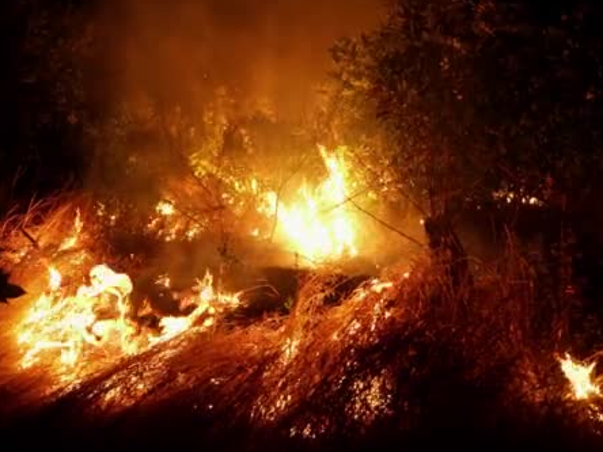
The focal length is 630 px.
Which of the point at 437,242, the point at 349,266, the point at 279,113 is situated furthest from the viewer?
the point at 279,113

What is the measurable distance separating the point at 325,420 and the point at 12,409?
302 cm

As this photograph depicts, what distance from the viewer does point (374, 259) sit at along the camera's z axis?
8.69m

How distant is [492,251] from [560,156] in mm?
2049

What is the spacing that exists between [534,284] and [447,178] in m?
1.58

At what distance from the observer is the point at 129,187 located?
11.0 m

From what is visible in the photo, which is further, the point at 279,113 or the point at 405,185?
the point at 279,113

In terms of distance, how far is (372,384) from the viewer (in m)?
5.47

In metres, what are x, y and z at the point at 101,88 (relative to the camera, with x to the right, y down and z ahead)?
(-3.78, -2.59, 11.82)

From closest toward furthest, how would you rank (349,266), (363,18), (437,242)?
(437,242) → (349,266) → (363,18)

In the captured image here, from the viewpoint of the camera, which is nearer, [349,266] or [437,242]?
[437,242]

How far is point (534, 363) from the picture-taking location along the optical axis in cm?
543

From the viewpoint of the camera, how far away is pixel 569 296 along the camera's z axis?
6042 millimetres

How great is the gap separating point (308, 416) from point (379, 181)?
3.92m

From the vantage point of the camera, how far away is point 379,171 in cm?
835

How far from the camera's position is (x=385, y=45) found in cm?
737

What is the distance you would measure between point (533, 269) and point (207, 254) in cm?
503

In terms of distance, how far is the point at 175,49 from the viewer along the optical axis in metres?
12.7

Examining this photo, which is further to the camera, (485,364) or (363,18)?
(363,18)

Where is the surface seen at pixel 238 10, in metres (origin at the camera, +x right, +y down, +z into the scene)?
(-1.21, -4.14, 12.09)

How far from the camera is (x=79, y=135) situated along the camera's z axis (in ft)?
35.9

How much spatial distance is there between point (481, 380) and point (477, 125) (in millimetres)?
2687

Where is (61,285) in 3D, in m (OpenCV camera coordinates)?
(-3.17, 0.79, 8.28)
